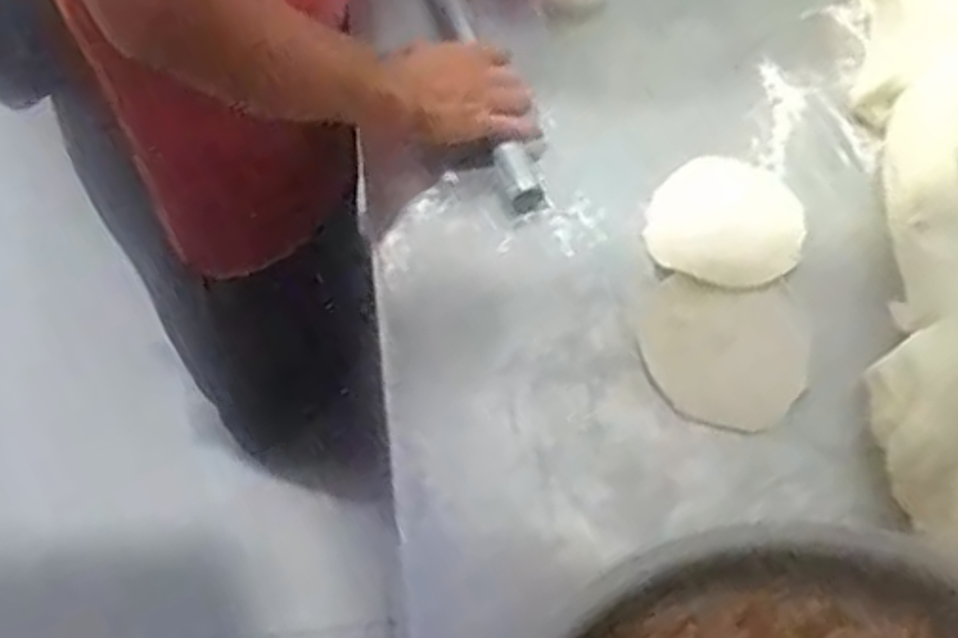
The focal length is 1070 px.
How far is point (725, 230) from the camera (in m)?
0.820
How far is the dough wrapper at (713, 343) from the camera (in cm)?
76.2
